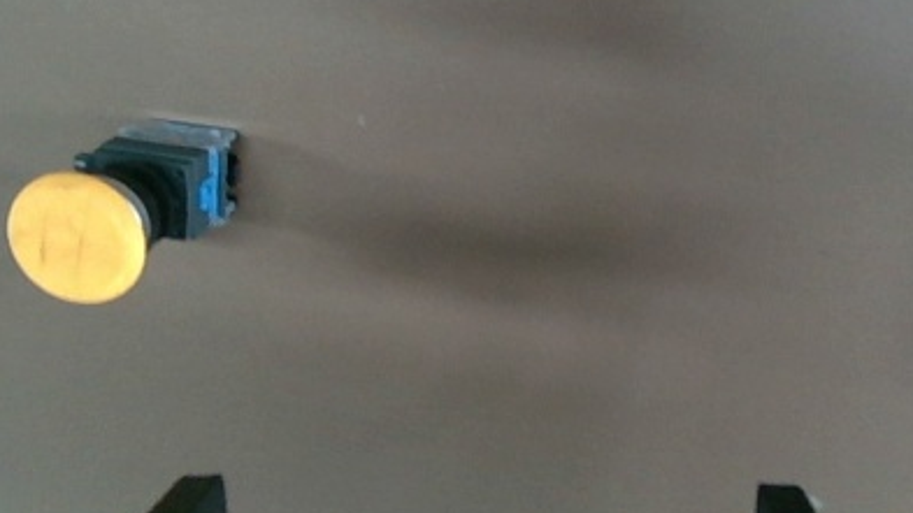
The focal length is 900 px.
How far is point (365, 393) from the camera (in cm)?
34.8
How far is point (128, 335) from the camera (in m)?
0.34
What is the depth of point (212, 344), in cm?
34.5
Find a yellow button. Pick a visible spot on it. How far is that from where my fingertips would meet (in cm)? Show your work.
Where the fingertips would meet: pixel (499, 504), depth ~ 16.4 cm
Yellow button: pixel (75, 226), depth ~ 24.7 cm
Forward = object depth - fingertip depth = 24.7 - 16.4 = 8.3 cm
Right of the fingertips ~ -12.3 cm
Down from the fingertips ~ -4.6 cm
Straight-line distance = sqrt(forward**2 + right**2 + down**2) = sqrt(8.3**2 + (-12.3)**2 + (-4.6)**2) = 15.5 cm
